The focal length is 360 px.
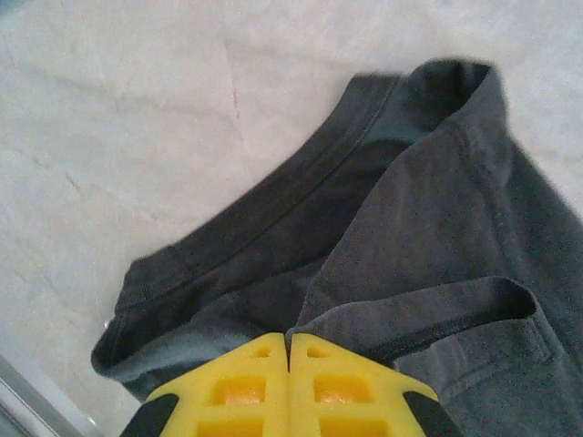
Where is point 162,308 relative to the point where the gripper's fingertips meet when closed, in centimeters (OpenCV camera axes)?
(-6.7, 1.2, 9.8)

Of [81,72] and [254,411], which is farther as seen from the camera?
[81,72]

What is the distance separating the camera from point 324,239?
214 millimetres

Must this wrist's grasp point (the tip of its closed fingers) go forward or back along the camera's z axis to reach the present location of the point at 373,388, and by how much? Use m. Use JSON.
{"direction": "back", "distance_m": 0.028}

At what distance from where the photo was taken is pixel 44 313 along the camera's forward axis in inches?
7.73

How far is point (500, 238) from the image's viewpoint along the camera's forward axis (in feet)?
0.660

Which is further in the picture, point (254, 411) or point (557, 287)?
point (557, 287)

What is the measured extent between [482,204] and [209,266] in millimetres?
158

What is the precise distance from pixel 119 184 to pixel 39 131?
5.5 cm

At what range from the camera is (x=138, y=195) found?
0.677 feet

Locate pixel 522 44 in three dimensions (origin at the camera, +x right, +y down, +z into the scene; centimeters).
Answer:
(16.0, -11.9, 24.0)

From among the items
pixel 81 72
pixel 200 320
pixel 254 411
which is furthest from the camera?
pixel 81 72

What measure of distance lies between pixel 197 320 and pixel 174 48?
160mm

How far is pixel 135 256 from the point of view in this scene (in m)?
0.204

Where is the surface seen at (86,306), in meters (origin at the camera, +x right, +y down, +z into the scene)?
(-0.112, 0.049, 0.199)

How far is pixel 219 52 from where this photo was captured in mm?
218

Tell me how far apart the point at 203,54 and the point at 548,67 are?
230mm

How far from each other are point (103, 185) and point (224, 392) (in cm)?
17.2

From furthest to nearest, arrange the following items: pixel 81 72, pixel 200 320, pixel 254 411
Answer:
pixel 81 72
pixel 200 320
pixel 254 411

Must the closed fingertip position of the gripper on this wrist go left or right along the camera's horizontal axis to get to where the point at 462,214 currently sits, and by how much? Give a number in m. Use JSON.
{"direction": "right", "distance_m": 0.098}

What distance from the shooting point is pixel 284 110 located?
21.9 centimetres

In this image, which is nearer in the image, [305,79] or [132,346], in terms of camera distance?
[132,346]

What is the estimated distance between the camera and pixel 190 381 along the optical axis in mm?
67

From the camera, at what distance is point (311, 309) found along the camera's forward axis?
0.164 m

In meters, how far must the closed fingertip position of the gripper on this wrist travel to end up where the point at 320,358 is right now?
0.018

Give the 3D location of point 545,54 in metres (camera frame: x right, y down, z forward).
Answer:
(0.176, -0.113, 0.241)

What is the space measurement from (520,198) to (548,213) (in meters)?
0.018
